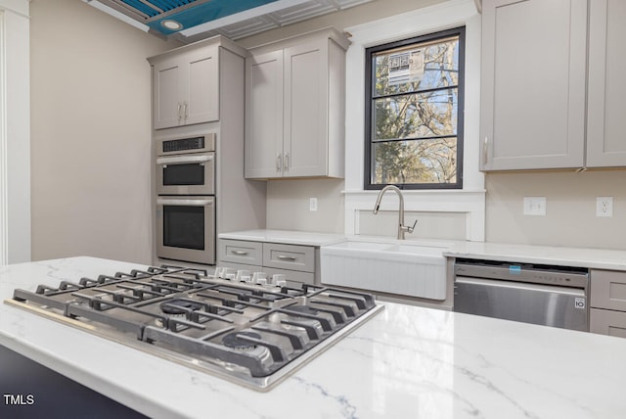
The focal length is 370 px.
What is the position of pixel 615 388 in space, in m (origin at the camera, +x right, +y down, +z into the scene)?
(0.45, 0.27, 0.56)

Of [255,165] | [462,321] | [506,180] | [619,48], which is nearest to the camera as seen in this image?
[462,321]

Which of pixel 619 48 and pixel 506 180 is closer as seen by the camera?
pixel 619 48

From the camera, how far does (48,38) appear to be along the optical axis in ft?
8.82

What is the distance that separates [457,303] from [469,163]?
107 centimetres

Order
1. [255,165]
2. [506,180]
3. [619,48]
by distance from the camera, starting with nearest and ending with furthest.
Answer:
[619,48], [506,180], [255,165]

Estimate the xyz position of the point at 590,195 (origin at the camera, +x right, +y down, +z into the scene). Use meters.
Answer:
(1.68, -0.09, 2.25)

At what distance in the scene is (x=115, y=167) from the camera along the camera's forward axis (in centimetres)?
316

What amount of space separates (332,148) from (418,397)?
8.12 feet

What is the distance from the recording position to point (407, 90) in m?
2.88

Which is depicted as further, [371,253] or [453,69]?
[453,69]

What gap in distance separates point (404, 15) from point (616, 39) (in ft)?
4.51

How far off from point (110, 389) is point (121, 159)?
9.96 feet

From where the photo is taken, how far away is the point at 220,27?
11.2ft

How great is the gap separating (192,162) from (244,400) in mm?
2801

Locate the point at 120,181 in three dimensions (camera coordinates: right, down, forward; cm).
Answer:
(-166, -24, 320)

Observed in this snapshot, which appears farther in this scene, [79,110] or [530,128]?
[79,110]

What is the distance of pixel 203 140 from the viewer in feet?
9.97

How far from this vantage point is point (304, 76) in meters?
2.89

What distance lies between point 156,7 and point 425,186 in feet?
6.71

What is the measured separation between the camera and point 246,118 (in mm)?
3195

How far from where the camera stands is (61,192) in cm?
278

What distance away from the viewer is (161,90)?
10.9 ft
